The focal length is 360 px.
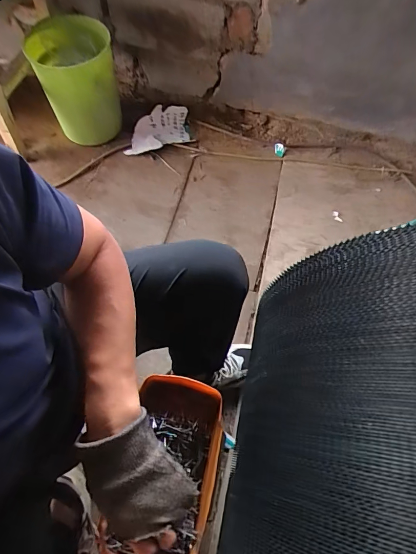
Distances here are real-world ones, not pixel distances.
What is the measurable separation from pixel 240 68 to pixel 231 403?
1.05 metres

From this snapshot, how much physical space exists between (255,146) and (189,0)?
461 millimetres

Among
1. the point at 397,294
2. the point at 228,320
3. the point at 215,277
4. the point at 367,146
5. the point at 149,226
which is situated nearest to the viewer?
the point at 397,294

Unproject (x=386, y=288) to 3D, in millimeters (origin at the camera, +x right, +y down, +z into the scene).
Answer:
(169, 10, 345)

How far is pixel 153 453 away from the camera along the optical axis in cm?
38.8

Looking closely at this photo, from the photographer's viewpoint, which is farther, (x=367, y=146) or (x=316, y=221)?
(x=367, y=146)

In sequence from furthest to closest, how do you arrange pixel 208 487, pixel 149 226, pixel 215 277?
pixel 149 226 → pixel 215 277 → pixel 208 487

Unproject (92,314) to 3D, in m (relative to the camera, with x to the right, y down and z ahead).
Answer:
(-0.135, 0.043, 0.424)

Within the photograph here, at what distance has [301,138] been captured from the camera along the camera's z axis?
50.50 inches

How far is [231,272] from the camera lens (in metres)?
0.54

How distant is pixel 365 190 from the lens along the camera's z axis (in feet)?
3.92

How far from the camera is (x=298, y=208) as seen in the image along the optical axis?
1174mm

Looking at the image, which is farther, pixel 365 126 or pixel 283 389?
pixel 365 126

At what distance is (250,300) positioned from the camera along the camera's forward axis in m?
1.02

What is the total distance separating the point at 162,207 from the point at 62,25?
611 millimetres

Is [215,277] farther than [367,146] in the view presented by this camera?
No

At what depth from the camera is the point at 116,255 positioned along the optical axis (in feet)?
1.50

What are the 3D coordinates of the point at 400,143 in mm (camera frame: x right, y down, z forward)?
(687, -477, 1296)

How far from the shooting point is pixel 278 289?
49.2 centimetres

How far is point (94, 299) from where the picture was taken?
42.4 centimetres

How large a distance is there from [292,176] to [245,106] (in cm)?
32.4

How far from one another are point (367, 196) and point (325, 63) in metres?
0.43

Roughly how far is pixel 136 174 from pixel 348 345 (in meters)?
1.02
